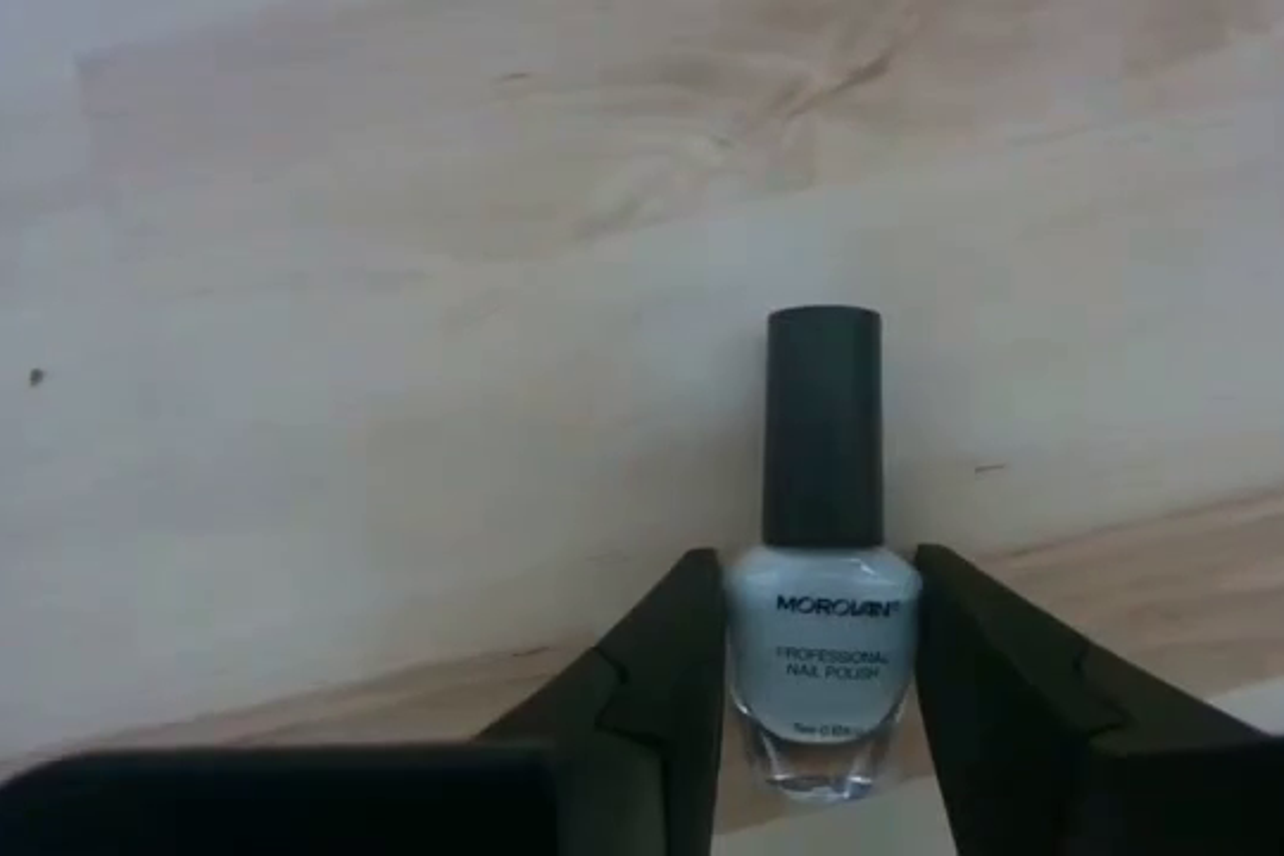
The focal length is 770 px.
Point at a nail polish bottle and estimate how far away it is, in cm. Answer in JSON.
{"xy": [823, 593], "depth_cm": 8.6}
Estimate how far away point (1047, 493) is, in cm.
11.1
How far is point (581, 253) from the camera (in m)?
0.106
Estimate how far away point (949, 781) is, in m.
0.085
